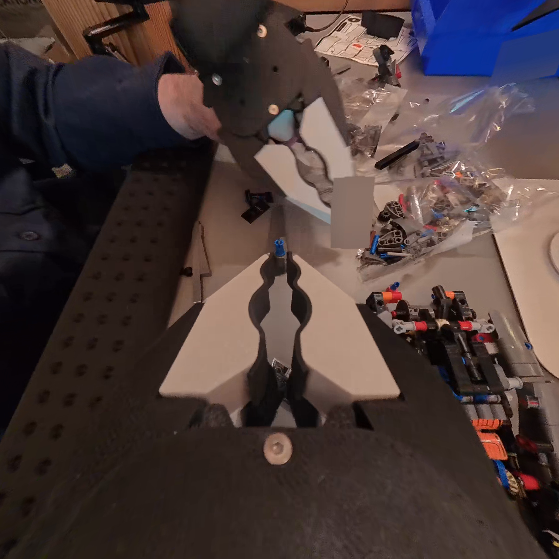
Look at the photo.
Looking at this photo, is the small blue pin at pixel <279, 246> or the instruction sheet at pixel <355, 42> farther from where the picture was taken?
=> My answer is the instruction sheet.
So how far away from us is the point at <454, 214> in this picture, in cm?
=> The camera is 25.6 centimeters from the point at <454, 214>.
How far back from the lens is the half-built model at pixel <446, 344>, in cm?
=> 15.7 centimeters, roughly.
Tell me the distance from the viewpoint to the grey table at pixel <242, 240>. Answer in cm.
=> Somewhere near 27.5 centimeters.
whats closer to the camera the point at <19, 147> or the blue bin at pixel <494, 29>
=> The point at <19, 147> is nearer the lens.
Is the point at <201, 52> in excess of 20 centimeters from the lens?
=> no
